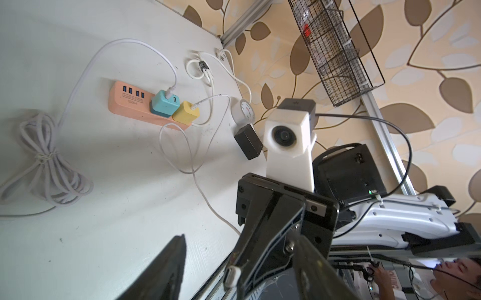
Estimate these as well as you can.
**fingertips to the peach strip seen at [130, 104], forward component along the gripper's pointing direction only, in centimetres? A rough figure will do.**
~24cm

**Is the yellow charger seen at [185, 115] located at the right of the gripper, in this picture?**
No

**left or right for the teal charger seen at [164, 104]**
Left

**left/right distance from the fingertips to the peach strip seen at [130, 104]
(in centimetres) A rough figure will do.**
20cm to the left

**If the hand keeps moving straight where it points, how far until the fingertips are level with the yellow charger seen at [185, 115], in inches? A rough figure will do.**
~11in

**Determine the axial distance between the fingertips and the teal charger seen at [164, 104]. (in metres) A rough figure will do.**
~0.26m

